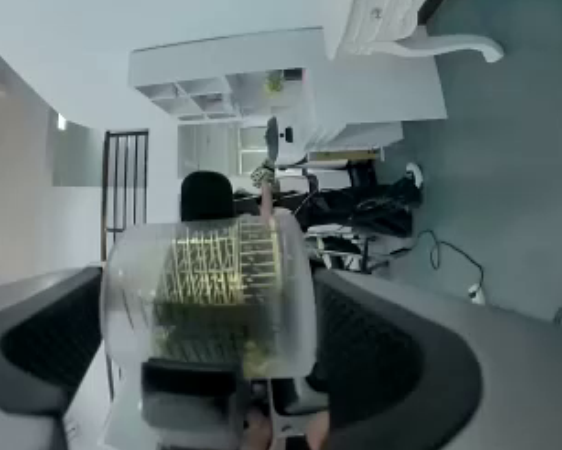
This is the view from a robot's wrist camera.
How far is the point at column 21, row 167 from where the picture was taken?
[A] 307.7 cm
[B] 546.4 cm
A
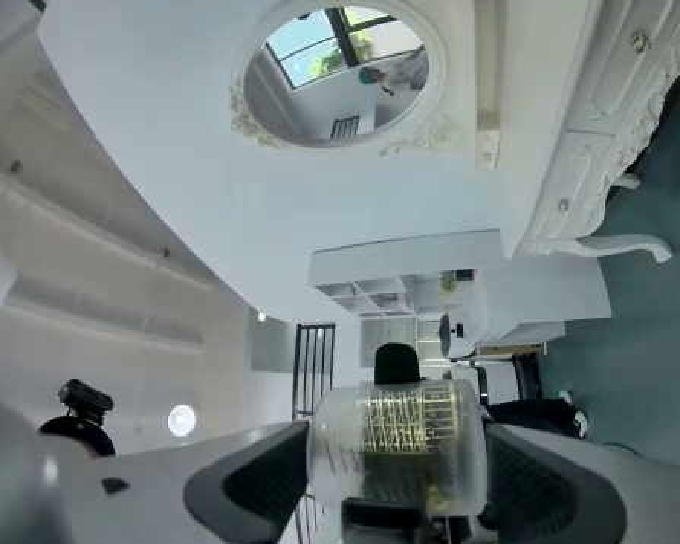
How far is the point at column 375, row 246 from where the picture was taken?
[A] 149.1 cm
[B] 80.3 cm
A
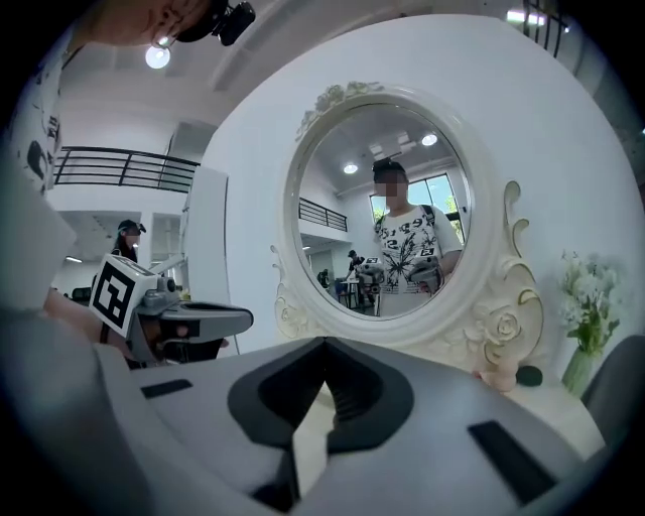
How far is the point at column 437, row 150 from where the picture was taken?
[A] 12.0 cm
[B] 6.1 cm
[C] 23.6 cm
C
